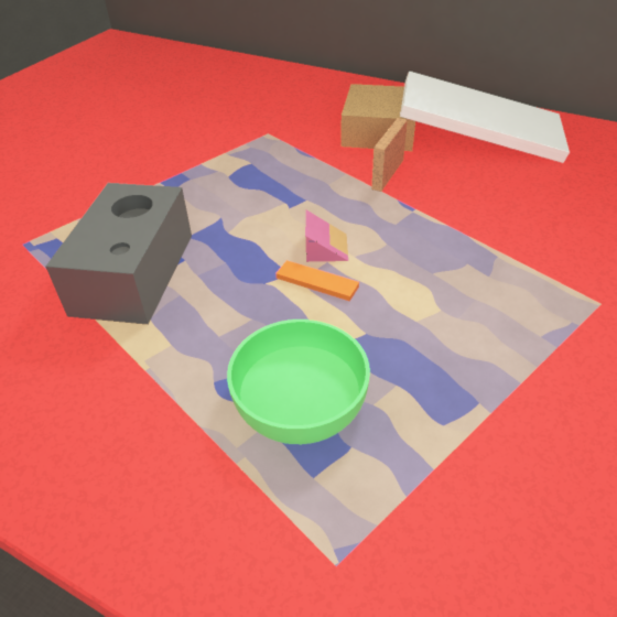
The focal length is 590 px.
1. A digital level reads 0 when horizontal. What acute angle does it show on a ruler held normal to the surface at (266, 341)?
8°
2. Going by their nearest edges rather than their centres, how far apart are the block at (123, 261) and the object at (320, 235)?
129 mm
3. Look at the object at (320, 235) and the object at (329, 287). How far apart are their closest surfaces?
14 mm
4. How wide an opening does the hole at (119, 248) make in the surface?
19 mm
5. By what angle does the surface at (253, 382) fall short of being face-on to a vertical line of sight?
0°
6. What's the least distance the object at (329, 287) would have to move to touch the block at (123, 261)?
109 mm
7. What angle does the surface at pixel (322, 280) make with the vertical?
89°
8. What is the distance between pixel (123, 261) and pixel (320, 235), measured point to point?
203 mm
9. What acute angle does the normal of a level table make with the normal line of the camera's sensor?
46°
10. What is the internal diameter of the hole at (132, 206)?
42 mm
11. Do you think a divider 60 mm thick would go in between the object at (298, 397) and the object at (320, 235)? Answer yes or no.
yes
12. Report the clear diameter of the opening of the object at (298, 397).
108 mm
